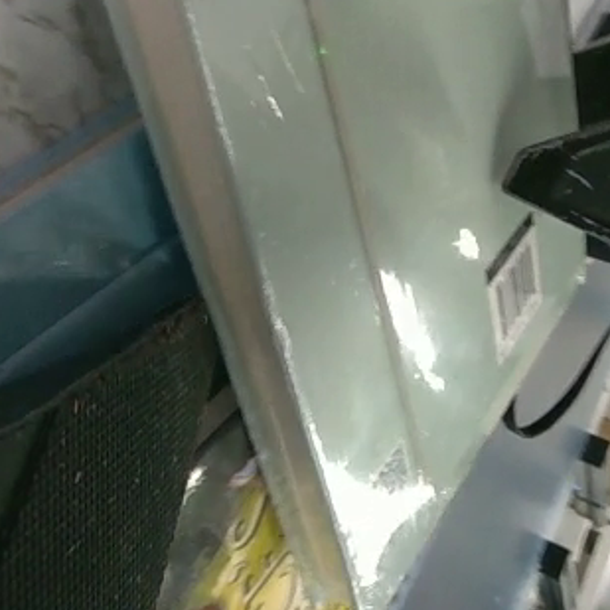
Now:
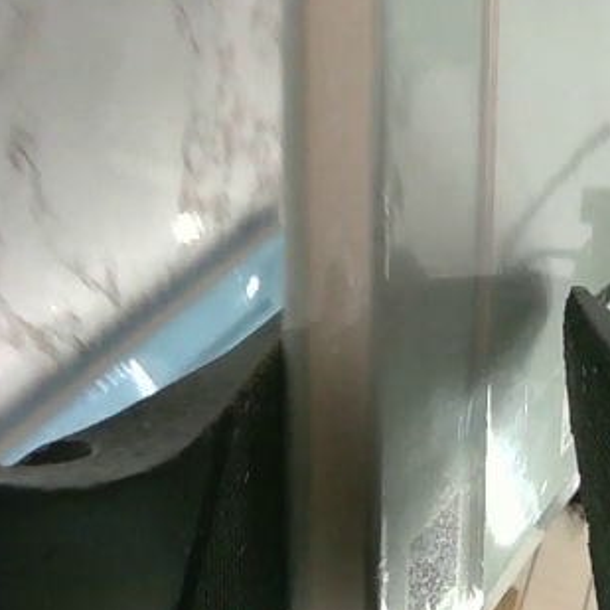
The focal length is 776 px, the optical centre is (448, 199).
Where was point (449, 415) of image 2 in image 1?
moved
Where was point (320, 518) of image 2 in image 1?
moved
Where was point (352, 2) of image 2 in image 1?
moved
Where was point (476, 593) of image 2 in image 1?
moved
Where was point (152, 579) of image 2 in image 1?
on the gripper
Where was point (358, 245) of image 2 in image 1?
moved
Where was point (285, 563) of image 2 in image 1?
on the gripper
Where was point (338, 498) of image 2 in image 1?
moved
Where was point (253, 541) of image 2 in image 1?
on the gripper
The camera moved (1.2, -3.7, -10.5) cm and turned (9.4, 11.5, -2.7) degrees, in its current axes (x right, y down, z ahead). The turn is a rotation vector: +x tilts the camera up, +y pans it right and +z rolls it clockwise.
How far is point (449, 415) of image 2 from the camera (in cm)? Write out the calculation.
In image 1: it moved, so can't triangulate
Estimated depth ≈ 11.9 cm
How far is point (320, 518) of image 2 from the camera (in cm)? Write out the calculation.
In image 1: it moved, so can't triangulate
Estimated depth ≈ 10.2 cm
